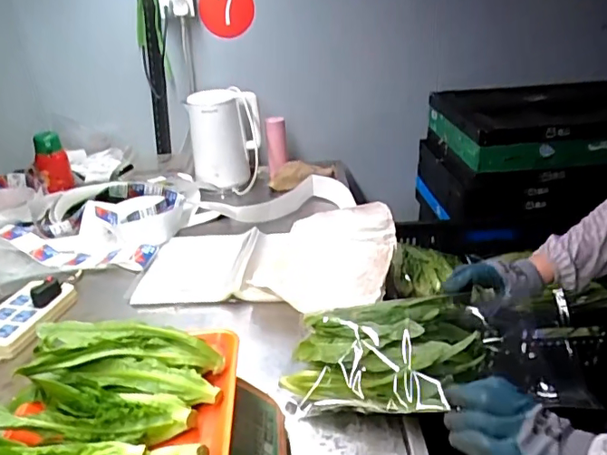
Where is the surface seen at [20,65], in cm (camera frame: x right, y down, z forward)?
(-74.6, -42.6, 138.0)

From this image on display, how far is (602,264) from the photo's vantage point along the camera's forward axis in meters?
0.775

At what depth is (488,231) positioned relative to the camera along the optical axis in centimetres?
119.9

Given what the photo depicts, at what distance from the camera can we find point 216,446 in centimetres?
52.2

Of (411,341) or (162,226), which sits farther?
(162,226)

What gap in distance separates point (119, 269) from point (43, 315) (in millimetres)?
189

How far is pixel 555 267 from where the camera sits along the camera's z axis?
30.31 inches

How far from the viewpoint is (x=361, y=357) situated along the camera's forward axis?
676mm

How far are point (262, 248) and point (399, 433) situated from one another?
1.700 ft

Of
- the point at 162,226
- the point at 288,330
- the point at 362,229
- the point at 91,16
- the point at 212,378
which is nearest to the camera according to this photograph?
the point at 212,378

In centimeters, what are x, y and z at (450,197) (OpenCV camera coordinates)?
(34.6, -7.1, 123.2)

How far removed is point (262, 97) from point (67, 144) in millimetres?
650

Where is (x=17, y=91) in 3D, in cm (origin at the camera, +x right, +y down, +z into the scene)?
(-77.5, -36.7, 142.1)

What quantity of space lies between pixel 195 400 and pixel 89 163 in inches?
37.65

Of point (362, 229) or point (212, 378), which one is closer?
point (212, 378)

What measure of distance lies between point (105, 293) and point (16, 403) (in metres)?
0.421

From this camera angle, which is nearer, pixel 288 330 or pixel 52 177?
pixel 288 330

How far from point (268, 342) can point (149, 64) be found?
82.6cm

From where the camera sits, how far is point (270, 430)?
62.8 centimetres

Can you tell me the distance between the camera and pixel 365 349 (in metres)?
0.675

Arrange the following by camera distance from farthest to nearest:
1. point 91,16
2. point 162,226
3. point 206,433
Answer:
point 91,16 → point 162,226 → point 206,433

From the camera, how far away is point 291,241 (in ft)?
3.530

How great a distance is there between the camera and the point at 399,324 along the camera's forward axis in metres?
0.684
